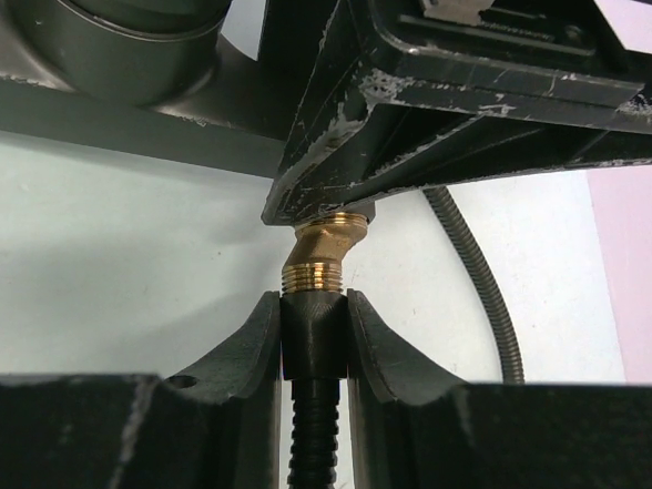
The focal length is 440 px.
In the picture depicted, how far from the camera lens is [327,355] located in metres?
0.126

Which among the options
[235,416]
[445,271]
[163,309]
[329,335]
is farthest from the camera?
[445,271]

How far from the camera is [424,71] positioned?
0.216ft

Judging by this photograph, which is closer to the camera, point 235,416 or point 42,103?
point 235,416

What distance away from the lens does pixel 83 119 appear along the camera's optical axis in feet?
0.418

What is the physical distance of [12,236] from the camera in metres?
0.132

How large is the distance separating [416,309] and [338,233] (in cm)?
13.9

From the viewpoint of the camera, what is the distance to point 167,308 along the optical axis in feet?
0.529

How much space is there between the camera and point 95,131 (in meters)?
0.133

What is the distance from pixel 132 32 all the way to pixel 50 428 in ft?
0.339

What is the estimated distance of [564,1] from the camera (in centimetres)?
7.7

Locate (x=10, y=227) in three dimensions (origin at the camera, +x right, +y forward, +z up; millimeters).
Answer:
(-98, 132, 5)

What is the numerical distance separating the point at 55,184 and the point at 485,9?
0.452ft

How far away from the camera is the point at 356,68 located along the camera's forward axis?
0.067 metres

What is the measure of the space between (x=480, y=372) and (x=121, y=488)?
301 millimetres

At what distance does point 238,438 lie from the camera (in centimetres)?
6.5

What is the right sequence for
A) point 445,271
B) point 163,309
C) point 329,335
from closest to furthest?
point 329,335, point 163,309, point 445,271

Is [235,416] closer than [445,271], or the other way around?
[235,416]

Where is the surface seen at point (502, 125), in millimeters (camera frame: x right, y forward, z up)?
(42, 104, 28)

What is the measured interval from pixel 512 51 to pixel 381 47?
0.022 m

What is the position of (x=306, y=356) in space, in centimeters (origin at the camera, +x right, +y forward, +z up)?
(-0.6, 12.5, -3.2)

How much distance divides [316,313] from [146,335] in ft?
0.225

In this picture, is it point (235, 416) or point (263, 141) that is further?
point (263, 141)
